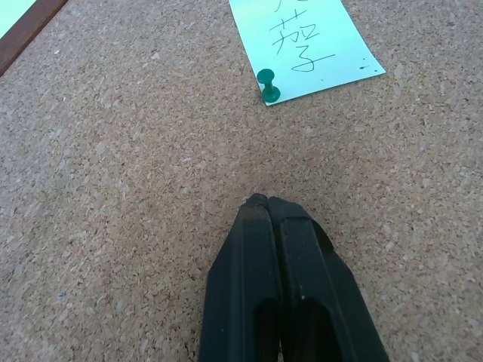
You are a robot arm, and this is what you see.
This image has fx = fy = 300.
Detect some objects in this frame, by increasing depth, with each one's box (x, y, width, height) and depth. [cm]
- green push pin: [257, 69, 24, 34], 12.2 cm
- light green paper note: [229, 0, 156, 105], 13.4 cm

